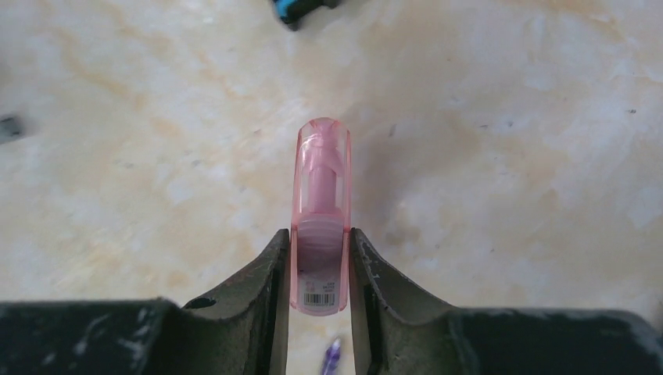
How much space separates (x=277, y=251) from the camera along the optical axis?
112 millimetres

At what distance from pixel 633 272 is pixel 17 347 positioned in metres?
0.238

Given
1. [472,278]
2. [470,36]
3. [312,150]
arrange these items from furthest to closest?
1. [472,278]
2. [470,36]
3. [312,150]

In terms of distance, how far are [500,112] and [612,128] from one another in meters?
0.053

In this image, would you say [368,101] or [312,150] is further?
[368,101]

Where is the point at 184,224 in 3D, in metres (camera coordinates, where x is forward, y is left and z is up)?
(0.191, 0.084, -0.020)

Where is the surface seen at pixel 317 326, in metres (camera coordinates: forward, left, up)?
(0.200, 0.008, -0.081)

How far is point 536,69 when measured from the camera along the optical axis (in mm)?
155

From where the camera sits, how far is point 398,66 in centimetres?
16.0

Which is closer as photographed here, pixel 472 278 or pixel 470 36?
pixel 470 36

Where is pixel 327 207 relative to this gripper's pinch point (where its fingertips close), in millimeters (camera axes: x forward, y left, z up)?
(-19, -2, 14)

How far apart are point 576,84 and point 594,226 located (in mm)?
72

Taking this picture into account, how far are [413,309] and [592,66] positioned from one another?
0.156 metres

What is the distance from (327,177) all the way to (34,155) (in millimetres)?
177

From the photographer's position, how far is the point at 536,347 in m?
0.032

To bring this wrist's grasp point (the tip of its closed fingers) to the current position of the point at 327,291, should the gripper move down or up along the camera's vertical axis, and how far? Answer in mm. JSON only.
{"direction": "down", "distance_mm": 20}

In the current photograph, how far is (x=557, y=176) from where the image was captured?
6.55 inches

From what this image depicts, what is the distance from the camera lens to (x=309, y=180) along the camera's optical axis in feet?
0.420

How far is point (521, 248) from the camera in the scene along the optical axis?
0.177 m

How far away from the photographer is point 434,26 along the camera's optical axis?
155 mm

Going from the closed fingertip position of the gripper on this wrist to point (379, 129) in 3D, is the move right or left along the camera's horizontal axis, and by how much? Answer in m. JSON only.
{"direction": "right", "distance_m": 0.028}

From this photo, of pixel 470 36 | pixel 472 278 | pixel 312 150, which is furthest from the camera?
pixel 472 278

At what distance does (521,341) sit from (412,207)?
146 mm

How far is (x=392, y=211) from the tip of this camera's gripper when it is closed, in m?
0.047

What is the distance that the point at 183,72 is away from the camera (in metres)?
0.170

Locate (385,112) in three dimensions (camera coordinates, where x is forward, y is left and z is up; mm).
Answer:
(166, -26, 38)
